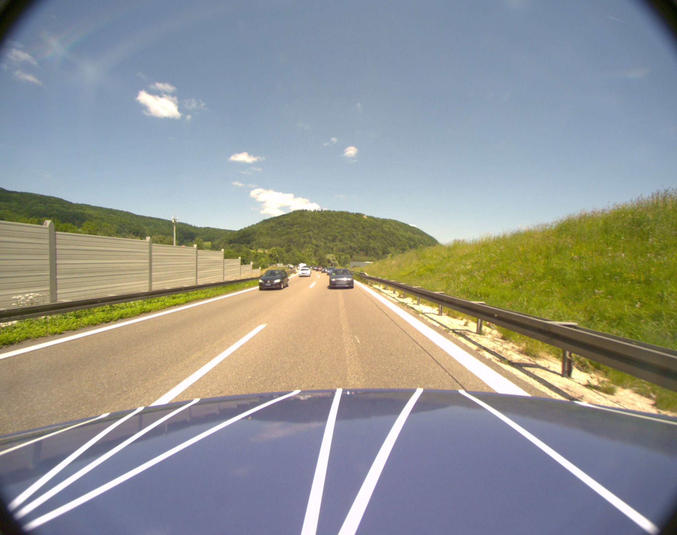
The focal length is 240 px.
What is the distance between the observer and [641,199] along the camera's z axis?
28.9 ft

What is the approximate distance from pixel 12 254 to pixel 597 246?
18511 millimetres

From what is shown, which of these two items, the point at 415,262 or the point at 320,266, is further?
the point at 320,266

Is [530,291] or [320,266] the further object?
[320,266]

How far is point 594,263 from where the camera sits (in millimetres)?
7381

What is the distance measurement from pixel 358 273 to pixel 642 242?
22.7 m

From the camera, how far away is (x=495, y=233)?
17651 mm

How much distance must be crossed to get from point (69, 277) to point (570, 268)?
1694 cm

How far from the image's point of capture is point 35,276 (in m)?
7.36

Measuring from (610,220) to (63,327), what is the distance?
17709 mm

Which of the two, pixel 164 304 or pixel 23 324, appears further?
pixel 164 304

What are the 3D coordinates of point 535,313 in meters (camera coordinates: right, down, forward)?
(5.42, 1.20, 6.57)

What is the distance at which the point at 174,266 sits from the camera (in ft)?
44.6

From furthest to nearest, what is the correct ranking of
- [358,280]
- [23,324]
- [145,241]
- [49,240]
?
[358,280] → [145,241] → [49,240] → [23,324]

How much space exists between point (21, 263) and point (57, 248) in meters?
1.03

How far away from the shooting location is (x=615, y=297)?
5481 mm

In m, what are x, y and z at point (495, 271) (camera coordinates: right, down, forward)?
(7.28, 0.03, 11.11)

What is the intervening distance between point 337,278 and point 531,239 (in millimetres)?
10783

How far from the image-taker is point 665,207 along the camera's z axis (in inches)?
324

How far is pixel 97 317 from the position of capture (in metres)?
7.39

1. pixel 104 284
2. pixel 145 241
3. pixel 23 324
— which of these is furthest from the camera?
pixel 145 241

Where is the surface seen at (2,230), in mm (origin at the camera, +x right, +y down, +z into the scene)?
(-9414, -1114, 6630)

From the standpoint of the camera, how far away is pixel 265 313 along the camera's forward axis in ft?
29.1
